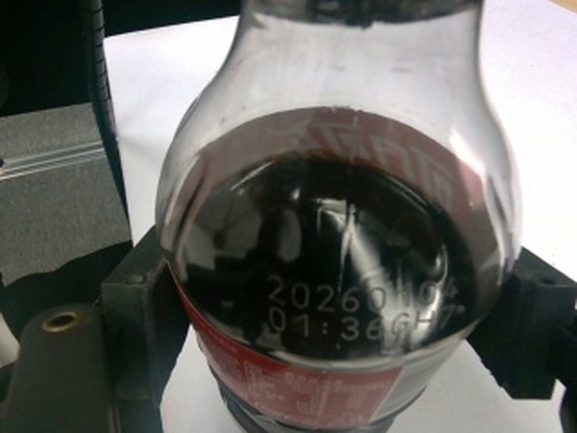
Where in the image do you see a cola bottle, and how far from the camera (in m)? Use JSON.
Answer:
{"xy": [343, 244], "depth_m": 0.062}

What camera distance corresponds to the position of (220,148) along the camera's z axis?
0.225 ft

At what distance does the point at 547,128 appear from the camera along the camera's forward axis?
29.8cm

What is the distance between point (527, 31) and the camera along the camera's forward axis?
1.324 ft

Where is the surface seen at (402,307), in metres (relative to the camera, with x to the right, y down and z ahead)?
(0.019, 0.015, 0.064)

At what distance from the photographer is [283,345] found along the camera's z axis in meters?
0.064

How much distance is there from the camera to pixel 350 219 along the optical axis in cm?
6.2

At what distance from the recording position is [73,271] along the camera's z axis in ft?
1.081

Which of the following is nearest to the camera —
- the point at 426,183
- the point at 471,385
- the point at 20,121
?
the point at 426,183

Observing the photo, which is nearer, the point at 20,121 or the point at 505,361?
the point at 505,361

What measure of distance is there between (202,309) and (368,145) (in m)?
0.040

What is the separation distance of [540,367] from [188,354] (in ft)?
0.501

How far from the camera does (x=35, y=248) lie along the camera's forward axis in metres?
0.955

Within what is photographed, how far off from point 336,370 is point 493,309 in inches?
1.61

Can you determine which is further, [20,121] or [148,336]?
[20,121]

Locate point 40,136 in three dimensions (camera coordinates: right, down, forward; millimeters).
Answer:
(-798, -259, 1241)

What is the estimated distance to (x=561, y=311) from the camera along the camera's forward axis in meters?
0.073
